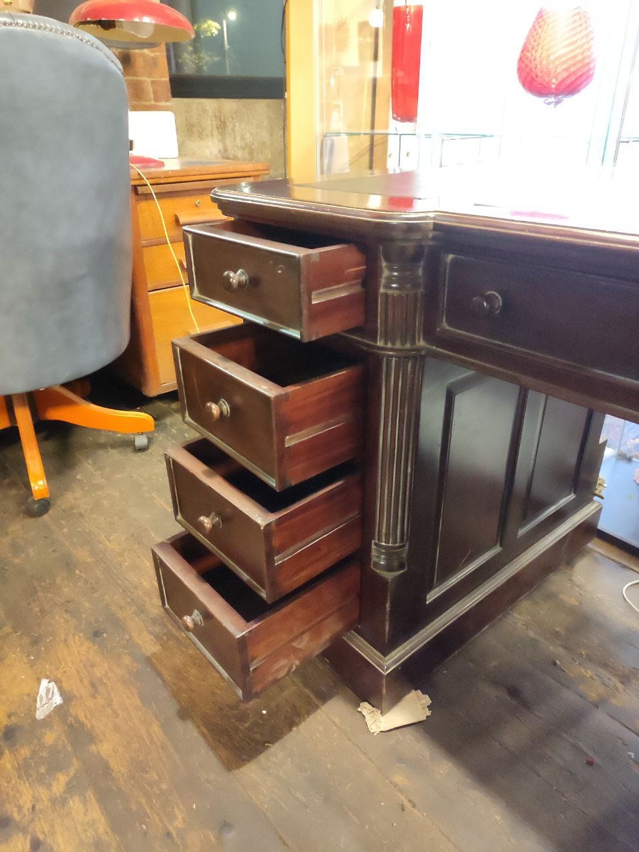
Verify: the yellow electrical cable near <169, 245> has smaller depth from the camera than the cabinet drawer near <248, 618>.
no
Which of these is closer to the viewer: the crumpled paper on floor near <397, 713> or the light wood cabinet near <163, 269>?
The crumpled paper on floor sits closer.
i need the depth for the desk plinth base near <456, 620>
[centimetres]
144.3 centimetres.
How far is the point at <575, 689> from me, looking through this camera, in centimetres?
Estimated at 142.8 centimetres.
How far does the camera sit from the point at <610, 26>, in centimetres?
I'd say 155.5 centimetres.
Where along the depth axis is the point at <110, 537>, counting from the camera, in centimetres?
It's about 183.0 centimetres away.
